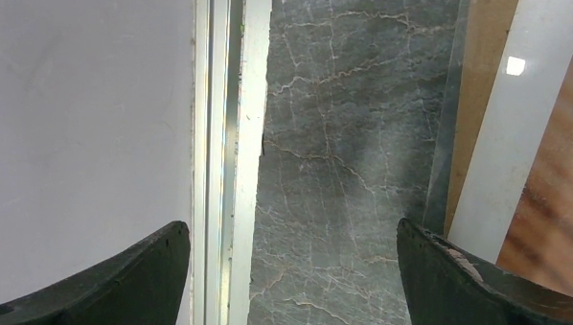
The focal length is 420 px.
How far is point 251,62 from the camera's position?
17.3 centimetres

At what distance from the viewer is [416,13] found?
0.419 ft

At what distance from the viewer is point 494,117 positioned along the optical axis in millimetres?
123

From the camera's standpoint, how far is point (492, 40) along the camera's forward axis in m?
0.118

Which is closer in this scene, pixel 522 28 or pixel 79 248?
pixel 522 28

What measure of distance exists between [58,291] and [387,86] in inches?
4.34

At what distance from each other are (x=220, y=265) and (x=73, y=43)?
14.6cm

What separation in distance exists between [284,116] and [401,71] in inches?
1.97

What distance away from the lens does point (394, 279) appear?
15.8 centimetres

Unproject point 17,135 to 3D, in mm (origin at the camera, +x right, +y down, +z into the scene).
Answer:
(-113, -11, 177)

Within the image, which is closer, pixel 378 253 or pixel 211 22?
pixel 378 253

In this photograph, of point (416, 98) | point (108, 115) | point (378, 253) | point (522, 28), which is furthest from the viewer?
point (108, 115)

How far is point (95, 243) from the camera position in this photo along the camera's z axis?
0.745ft

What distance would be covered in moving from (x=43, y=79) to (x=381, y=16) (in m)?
0.142

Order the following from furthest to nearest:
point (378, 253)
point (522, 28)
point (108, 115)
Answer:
1. point (108, 115)
2. point (378, 253)
3. point (522, 28)

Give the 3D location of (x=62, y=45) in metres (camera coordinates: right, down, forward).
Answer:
(-0.097, -0.050, 0.183)

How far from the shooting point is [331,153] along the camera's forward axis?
15.8cm

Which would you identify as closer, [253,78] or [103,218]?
[253,78]

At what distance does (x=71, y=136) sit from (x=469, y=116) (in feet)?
0.568

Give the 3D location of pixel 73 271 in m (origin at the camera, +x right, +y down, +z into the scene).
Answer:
(-0.113, 0.058, 0.220)

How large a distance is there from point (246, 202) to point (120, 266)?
10.0 cm

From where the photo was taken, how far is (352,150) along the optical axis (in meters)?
0.153

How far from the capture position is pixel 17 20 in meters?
0.165
